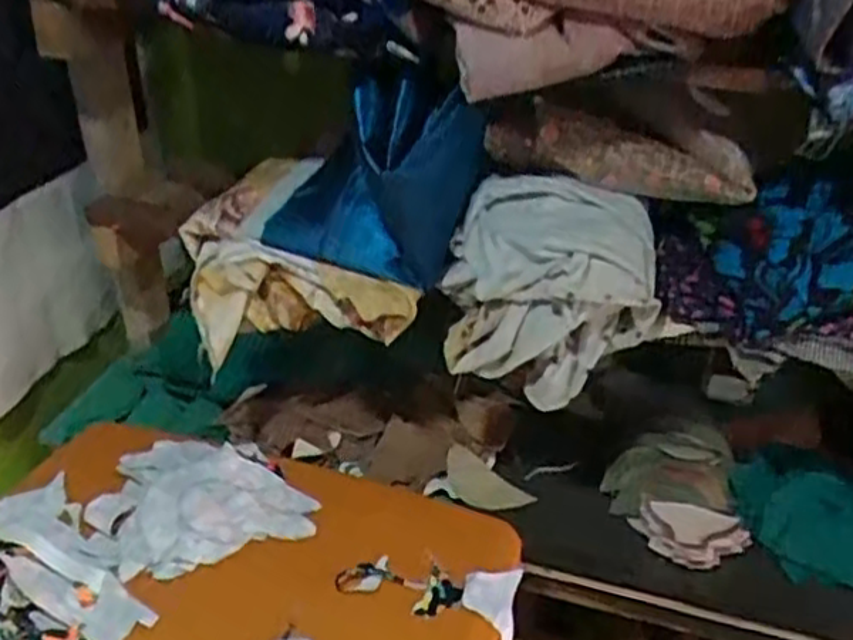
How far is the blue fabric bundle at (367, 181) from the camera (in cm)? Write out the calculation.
Opposite edges: (417, 68), (338, 266)
Real size ≈ 20.1 cm
Apparent size = √((417 − 338)² + (266 − 68)²) = 213 px
Focal length ≈ 870 px
Depth = focal length × real size ÷ apparent size = 870 × 20.1 ÷ 213 = 82.1 cm
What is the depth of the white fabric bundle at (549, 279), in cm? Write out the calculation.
Opposite edges: (545, 177), (545, 412)
Real size ≈ 22.3 cm
Apparent size = 412 − 177 = 235 px
Depth = focal length × real size ÷ apparent size = 870 × 22.3 ÷ 235 = 82.6 cm
